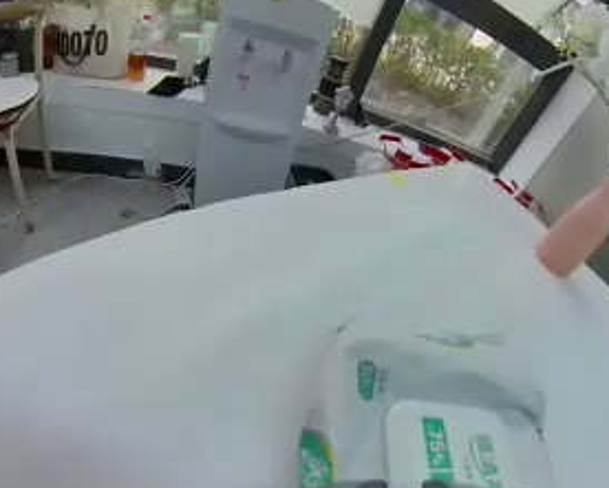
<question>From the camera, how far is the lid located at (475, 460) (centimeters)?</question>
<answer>11 centimeters</answer>
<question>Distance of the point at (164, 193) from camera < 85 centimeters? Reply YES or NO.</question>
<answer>NO</answer>
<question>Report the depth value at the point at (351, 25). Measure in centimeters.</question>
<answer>133 centimeters</answer>
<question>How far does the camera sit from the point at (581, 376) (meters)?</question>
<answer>0.21 meters</answer>
